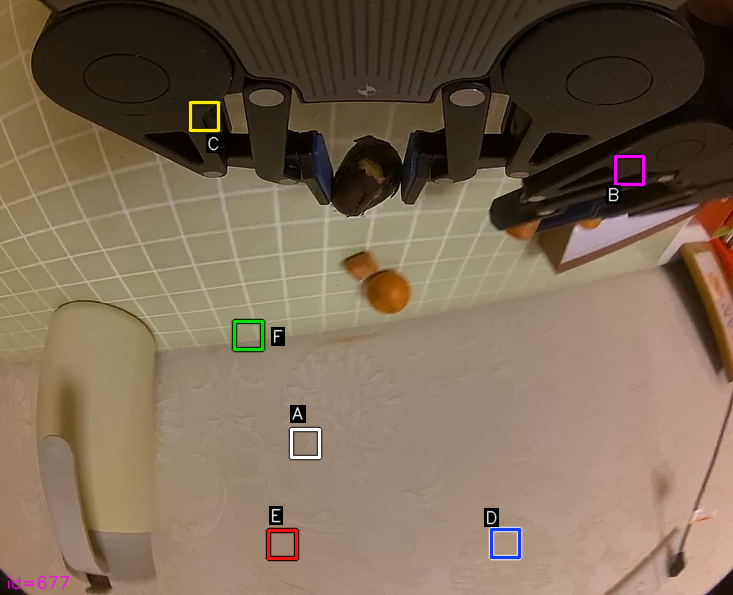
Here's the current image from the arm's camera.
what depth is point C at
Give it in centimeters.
6.1 cm, roughly.
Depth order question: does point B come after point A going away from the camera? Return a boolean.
false
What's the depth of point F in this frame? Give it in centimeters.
It's about 37.0 cm away.
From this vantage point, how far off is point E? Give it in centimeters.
Looks like 26.8 cm.
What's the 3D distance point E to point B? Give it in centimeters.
About 40.3 cm apart.
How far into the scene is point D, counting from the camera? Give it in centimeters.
The depth is 28.4 cm.
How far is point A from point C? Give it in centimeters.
Best guess: 35.6 cm.
